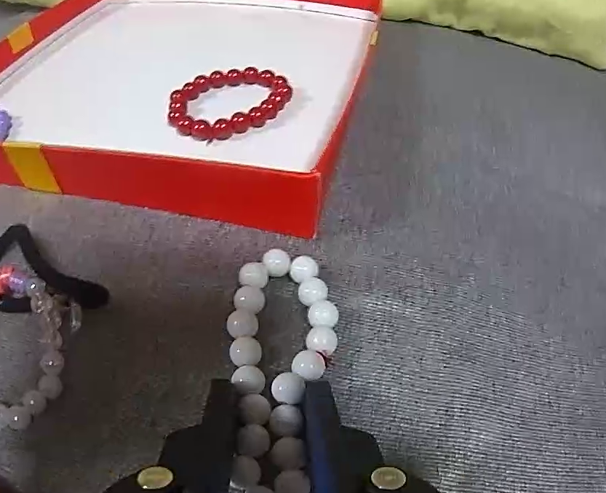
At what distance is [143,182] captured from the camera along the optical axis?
0.542 ft

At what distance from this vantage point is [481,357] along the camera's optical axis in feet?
0.460

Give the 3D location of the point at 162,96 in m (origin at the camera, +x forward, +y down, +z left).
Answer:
(0.232, -0.085, 0.077)

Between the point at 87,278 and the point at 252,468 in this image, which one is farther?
the point at 87,278

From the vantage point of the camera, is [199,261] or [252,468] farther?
[199,261]

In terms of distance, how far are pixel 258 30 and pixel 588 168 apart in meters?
0.244

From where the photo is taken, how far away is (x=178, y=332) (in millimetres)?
139

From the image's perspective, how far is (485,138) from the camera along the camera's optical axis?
0.237 m

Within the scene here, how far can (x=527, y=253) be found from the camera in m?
0.178

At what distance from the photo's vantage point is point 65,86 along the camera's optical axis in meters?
0.247

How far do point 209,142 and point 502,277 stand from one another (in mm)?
141

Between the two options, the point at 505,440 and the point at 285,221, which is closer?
the point at 505,440

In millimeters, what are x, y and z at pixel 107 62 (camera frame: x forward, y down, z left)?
(267, -128, 131)

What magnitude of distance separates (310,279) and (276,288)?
0.013 m

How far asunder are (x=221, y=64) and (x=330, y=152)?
13.3 centimetres

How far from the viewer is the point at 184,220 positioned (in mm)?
173

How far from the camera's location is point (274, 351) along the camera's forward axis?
13.7 cm

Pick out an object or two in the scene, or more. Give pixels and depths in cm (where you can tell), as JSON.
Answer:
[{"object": "black hair tie", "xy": [40, 265]}, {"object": "white bead bracelet", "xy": [279, 346]}, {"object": "red box", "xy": [185, 194], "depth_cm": 16.5}, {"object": "red bead bracelet", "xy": [230, 103]}]
